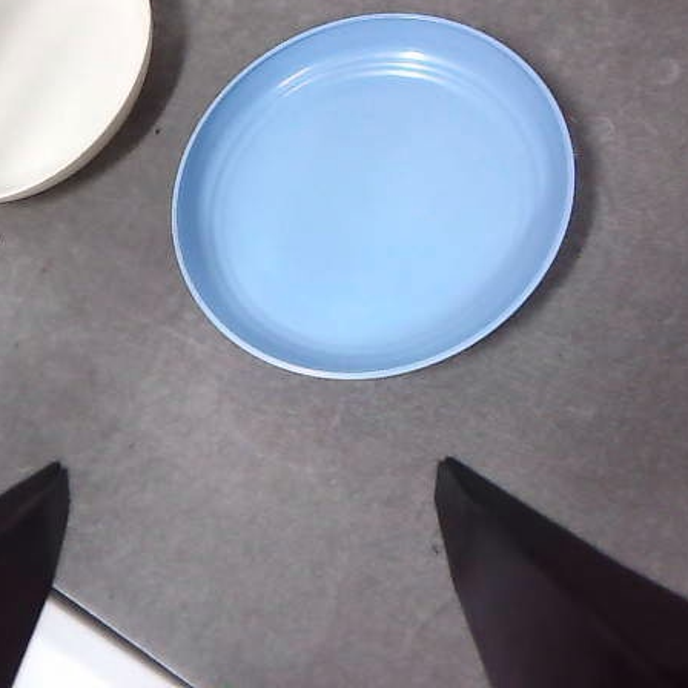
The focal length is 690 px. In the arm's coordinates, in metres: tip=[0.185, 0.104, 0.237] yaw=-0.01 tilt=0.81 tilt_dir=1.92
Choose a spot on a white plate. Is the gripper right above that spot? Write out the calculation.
White plate: at (16, 69)
Where the gripper would land: (415, 551)
Offset right in the image ≈ -0.240 m
Offset up in the image ≈ 0.312 m
Image right, in the arm's axes = (cos(yaw), sin(yaw)) = (cos(-0.01), sin(-0.01)) = (1.000, -0.010)
Image up, in the arm's axes = (-sin(yaw), cos(yaw)) = (0.010, 1.000)
Move = offset right * image right + offset up * image up = -0.240 * (1.000, -0.010) + 0.312 * (0.010, 1.000) = (-0.237, 0.314) m
Target = tip + move = (0.185, 0.104) + (-0.237, 0.314) = (-0.052, 0.418) m
Distance to move = sqrt((-0.237)^2 + 0.314^2) = 0.393 m
Lined up (within 0.02 m)? 0.393 >= 0.02, so no
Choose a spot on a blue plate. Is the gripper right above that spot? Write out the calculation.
Blue plate: at (373, 188)
Where the gripper would land: (415, 551)
Offset right in the image ≈ -0.006 m
Offset up in the image ≈ 0.184 m
Image right, in the arm's axes = (cos(yaw), sin(yaw)) = (cos(-0.01), sin(-0.01)) = (1.000, -0.010)
Image up, in the arm's axes = (-sin(yaw), cos(yaw)) = (0.010, 1.000)
Move = offset right * image right + offset up * image up = -0.006 * (1.000, -0.010) + 0.184 * (0.010, 1.000) = (-0.004, 0.184) m
Target = tip + move = (0.185, 0.104) + (-0.004, 0.184) = (0.181, 0.288) m
Distance to move = sqrt((-0.004)^2 + 0.184^2) = 0.184 m
Lined up (within 0.02 m)? 0.184 >= 0.02, so no
